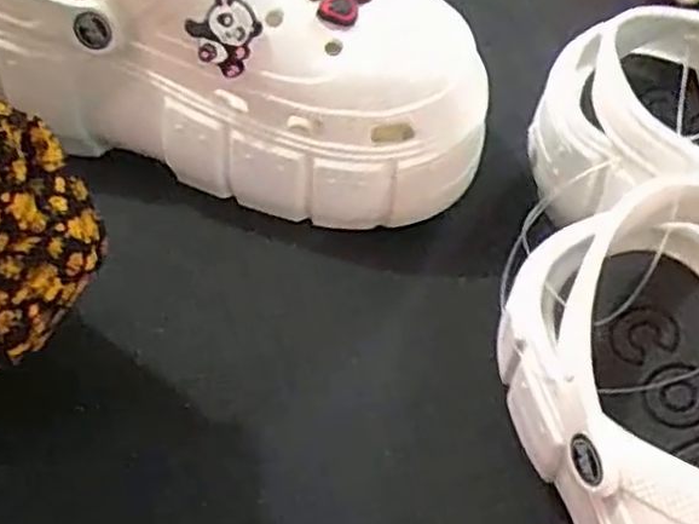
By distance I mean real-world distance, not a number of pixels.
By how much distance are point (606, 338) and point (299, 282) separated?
14.6cm

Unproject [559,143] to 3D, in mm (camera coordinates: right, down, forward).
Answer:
(86, -49, 327)

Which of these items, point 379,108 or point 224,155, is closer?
point 379,108

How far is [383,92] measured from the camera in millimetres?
317

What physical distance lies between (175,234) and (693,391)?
9.15 inches

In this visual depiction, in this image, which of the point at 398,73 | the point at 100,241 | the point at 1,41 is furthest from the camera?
the point at 1,41

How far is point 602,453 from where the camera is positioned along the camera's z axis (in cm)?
23.8

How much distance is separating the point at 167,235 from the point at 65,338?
68 millimetres

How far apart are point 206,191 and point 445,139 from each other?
123mm

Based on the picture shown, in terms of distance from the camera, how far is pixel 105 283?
1.182 ft

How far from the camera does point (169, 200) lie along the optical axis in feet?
1.271

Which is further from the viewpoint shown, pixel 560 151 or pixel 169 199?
pixel 169 199

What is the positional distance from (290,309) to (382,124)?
0.095 metres

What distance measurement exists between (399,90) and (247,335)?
0.413 ft

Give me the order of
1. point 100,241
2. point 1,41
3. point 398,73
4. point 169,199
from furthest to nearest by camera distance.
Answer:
1. point 169,199
2. point 1,41
3. point 398,73
4. point 100,241

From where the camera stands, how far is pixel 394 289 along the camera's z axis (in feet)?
1.200

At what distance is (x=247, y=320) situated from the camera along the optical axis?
360mm

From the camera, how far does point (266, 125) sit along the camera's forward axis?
1.109 ft

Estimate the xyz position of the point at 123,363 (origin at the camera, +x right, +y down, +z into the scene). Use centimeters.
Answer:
(-9.3, 4.2, 33.9)

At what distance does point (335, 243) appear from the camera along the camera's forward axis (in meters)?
0.378

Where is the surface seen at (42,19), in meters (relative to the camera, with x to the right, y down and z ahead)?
(-0.128, -0.101, 0.337)

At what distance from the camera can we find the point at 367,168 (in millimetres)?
334

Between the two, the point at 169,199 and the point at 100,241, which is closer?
the point at 100,241
